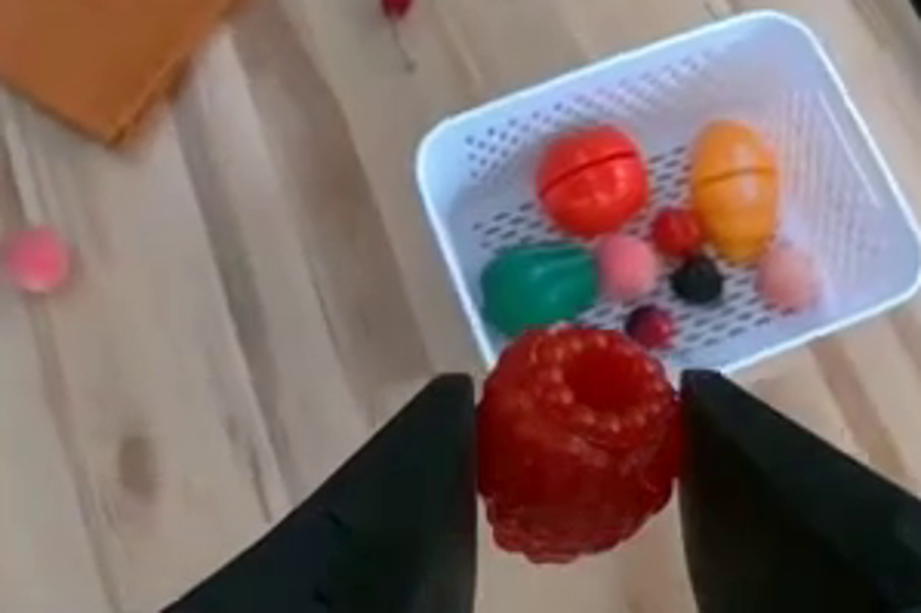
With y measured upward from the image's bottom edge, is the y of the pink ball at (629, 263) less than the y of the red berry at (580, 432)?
no
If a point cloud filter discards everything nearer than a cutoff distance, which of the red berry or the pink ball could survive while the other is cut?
the pink ball
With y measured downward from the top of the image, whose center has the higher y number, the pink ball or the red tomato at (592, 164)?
the pink ball
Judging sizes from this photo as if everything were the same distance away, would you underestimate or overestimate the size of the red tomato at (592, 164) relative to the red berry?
underestimate
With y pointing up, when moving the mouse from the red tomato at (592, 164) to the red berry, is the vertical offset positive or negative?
negative
